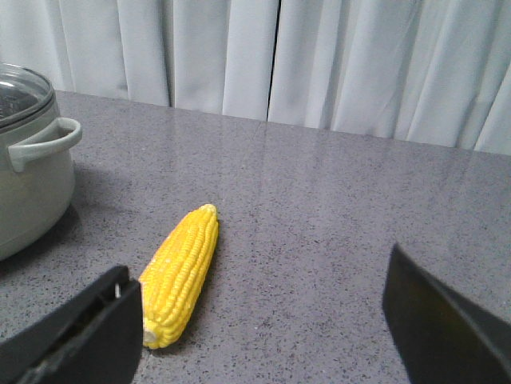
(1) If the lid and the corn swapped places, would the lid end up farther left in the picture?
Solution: no
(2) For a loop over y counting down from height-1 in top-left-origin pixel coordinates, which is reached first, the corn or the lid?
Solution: the corn
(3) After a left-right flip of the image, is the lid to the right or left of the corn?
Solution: right
